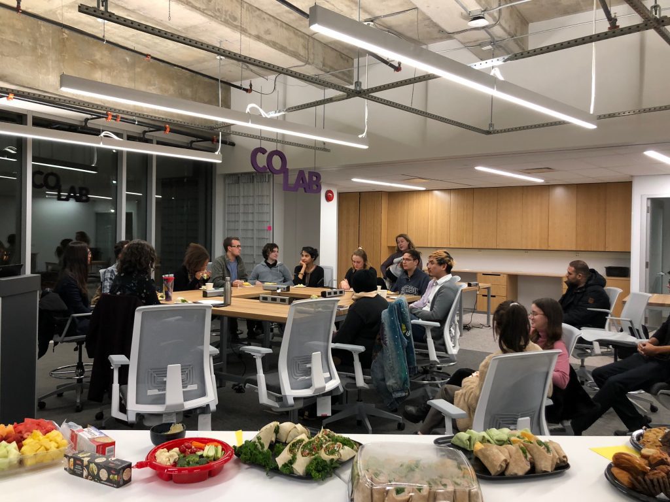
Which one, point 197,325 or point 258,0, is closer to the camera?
point 197,325

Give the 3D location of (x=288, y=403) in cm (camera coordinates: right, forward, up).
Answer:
(-30, 349, -99)

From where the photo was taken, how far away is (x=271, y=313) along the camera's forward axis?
4.64 meters

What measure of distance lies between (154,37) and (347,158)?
11.1 ft

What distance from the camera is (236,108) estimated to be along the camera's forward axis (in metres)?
10.1

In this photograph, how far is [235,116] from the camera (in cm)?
541

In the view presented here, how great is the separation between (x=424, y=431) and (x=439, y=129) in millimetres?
5840

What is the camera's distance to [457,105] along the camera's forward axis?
7.77 metres

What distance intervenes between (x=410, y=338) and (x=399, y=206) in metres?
9.15

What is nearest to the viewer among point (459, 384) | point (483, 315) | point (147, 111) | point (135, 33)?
point (459, 384)

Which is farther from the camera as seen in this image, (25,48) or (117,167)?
(117,167)

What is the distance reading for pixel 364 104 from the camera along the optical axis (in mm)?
8594

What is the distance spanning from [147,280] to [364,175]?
656cm

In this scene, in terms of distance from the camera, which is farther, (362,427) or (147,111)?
(147,111)

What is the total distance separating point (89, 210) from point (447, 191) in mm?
7563

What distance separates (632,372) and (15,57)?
702cm

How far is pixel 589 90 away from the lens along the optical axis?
6.80m

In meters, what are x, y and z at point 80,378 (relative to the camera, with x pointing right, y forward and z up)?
(-2.25, 4.76, -1.12)

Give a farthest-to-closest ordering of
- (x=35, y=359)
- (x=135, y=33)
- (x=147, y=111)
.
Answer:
(x=147, y=111) → (x=135, y=33) → (x=35, y=359)

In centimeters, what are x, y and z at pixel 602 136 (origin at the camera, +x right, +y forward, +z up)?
(335, 675, 143)

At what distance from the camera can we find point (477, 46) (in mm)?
6430

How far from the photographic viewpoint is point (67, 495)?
58.2 inches

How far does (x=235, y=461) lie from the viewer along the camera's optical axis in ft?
5.60
